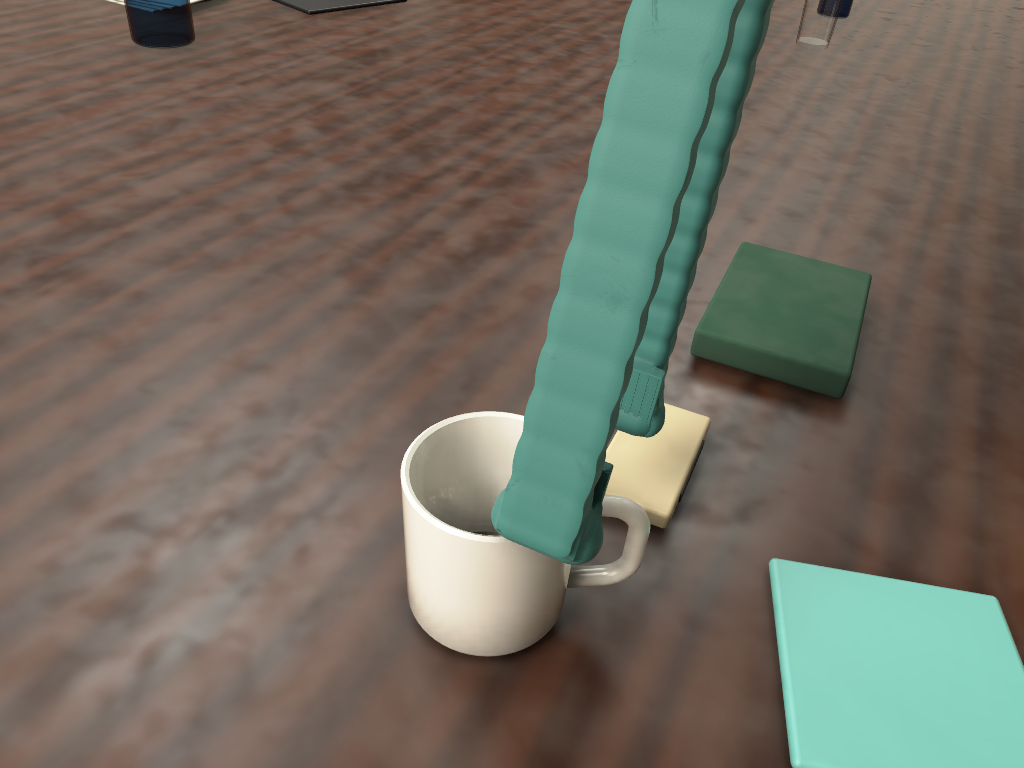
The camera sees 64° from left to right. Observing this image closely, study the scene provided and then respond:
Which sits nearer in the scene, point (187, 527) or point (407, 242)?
point (187, 527)

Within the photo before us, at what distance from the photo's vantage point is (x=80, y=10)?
1337mm

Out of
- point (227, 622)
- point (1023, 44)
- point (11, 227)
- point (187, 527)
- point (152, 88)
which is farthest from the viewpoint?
point (1023, 44)

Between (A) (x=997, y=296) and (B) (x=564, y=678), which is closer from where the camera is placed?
(B) (x=564, y=678)

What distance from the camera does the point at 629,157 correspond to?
27.8 centimetres

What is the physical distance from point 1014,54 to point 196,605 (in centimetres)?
176.3

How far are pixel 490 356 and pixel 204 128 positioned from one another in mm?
555

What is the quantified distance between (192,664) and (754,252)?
22.83 inches

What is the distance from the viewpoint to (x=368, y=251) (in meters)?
0.759

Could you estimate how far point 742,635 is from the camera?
0.445m

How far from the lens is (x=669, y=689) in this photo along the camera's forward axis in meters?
0.416

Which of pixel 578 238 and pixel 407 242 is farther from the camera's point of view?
pixel 407 242

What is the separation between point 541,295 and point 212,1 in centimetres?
109.0

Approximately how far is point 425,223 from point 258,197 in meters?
0.175

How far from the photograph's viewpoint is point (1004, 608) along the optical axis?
1.555ft

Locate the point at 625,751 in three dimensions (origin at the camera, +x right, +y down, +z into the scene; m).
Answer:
(0.053, 0.173, 0.387)

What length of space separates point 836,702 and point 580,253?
271 mm

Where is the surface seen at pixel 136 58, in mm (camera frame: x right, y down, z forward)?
(-530, -460, 1160)

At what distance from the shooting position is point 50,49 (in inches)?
45.84

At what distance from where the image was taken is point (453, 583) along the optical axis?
0.386 metres

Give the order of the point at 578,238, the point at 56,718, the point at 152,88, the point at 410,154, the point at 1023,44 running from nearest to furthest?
1. the point at 578,238
2. the point at 56,718
3. the point at 410,154
4. the point at 152,88
5. the point at 1023,44

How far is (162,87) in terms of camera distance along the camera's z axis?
1073 millimetres

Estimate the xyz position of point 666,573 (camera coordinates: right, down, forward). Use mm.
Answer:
(90, 110, 476)
